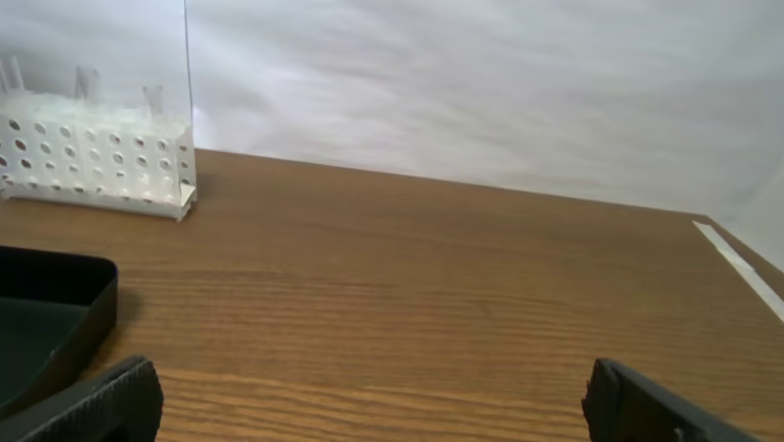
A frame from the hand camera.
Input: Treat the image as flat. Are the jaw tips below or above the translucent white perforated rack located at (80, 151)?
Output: below
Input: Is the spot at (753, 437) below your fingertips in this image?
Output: yes
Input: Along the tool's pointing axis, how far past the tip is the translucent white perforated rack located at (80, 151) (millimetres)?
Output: approximately 306 millimeters
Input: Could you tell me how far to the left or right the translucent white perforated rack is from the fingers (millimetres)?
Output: left: 294 millimeters
